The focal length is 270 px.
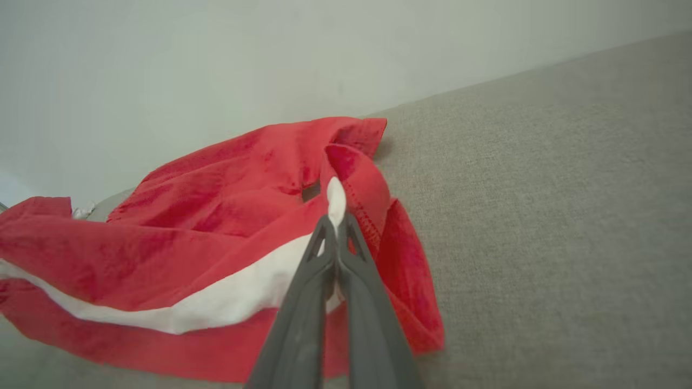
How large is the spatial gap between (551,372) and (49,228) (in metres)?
0.30

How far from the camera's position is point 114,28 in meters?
0.46

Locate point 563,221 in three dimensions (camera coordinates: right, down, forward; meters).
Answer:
(0.110, 0.003, 0.132)

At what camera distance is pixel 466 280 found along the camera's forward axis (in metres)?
0.13

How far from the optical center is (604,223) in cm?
12.4

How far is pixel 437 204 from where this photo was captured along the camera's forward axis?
0.553 ft

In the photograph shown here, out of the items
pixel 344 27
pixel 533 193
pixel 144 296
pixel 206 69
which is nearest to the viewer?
pixel 533 193

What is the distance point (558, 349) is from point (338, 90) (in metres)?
0.48

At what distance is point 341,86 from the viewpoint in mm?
476

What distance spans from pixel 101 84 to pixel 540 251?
0.80 metres

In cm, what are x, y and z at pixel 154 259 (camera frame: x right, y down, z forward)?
(-14.3, 3.3, 19.6)

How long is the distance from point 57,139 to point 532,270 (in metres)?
1.03

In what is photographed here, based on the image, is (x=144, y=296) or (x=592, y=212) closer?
(x=592, y=212)

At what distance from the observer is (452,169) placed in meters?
0.19

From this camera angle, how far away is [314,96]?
0.50 meters

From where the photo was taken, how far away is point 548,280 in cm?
11.6

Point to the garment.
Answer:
(216,216)

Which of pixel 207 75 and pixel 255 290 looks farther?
pixel 207 75
